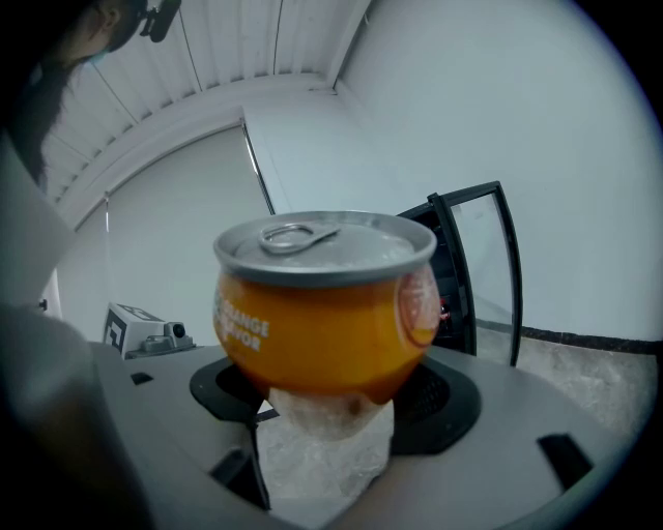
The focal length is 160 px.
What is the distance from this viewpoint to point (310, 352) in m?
0.048

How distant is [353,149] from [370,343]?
1.567 metres

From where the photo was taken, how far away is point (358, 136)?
1245 millimetres

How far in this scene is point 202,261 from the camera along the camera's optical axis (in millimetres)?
1009

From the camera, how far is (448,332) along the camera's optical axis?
626 millimetres

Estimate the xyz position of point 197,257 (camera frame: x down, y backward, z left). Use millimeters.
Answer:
(-44, -995, 1046)

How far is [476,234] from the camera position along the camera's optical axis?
1.525ft

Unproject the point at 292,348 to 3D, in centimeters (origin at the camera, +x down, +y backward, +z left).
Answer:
(2.9, -4.9, 1.4)

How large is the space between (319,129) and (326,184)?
59.6 centimetres

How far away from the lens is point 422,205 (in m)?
0.512

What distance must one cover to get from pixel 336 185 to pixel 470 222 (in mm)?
948

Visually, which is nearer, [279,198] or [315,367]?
[315,367]

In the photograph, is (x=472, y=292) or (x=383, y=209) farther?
(x=383, y=209)

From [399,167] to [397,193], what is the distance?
22.5 cm

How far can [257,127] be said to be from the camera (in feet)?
3.325

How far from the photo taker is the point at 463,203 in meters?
0.450

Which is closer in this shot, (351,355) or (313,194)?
(351,355)

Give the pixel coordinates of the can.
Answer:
(322,310)
